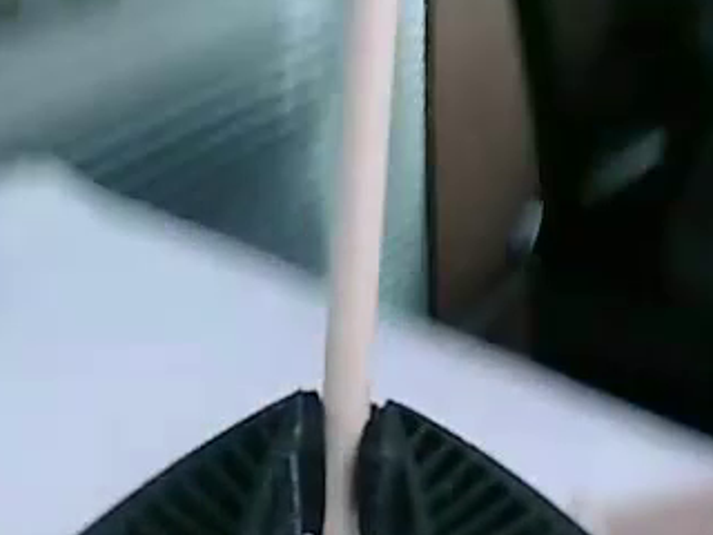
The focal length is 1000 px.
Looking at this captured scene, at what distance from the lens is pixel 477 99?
119.3 cm

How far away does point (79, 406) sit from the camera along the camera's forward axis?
19.88 inches

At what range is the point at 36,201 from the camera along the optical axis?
66.9cm

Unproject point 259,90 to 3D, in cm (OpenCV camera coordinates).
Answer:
(-9.9, -18.1, 103.0)

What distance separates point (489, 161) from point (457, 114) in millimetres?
88

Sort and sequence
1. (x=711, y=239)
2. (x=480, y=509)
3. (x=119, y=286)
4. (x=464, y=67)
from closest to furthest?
1. (x=480, y=509)
2. (x=119, y=286)
3. (x=711, y=239)
4. (x=464, y=67)

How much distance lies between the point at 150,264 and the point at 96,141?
0.327 metres

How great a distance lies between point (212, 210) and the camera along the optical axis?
1.015 meters

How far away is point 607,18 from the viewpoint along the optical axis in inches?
28.70

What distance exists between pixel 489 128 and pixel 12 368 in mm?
800

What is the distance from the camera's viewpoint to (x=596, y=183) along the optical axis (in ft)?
2.643

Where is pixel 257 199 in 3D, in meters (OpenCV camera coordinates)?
(-0.104, -0.071, 1.059)

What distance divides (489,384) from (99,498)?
0.197 m

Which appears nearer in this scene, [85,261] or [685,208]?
[85,261]

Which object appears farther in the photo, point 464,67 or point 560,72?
point 464,67

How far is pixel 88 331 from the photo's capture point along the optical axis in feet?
1.819

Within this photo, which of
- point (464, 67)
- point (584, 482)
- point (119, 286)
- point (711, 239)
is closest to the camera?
point (584, 482)

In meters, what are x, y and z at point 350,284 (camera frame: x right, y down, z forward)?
(-0.001, 0.002, 0.128)

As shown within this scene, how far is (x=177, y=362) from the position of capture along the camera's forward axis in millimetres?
531

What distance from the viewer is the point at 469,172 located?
122.5cm

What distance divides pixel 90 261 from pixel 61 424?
14.4 cm

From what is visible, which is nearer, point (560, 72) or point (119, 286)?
point (119, 286)

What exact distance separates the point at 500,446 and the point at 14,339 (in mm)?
267
